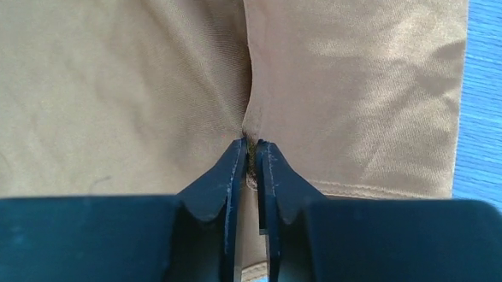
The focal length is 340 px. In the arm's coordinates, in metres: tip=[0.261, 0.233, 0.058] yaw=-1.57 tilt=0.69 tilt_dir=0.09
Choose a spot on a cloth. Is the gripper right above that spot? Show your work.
Cloth: pixel (155, 33)
Where the gripper would land: (260, 131)
Gap right in the picture ≈ -0.058 m
Gap up in the picture ≈ 0.052 m
Picture right, in the arm's axes = (cos(yaw), sin(yaw)) = (cos(-1.57), sin(-1.57)) = (0.001, -1.000)
Picture up, in the arm's axes = (-sin(yaw), cos(yaw)) = (1.000, 0.001)
Move = gap right × picture right + gap up × picture up = -0.058 × (0.001, -1.000) + 0.052 × (1.000, 0.001) = (0.052, 0.058) m
New position = tip + move = (0.261, 0.233) + (0.052, 0.058) = (0.313, 0.291) m
Distance to move = √(0.052² + 0.058²) = 0.078 m
Lined up (within 0.02 m)? 0.078 ≥ 0.02, so no
